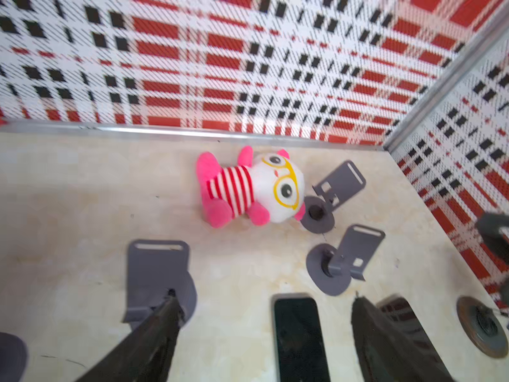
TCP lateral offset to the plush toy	left by 1.5 centimeters
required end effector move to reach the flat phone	right by 5.0 centimeters / down by 22.2 centimeters / forward by 12.1 centimeters
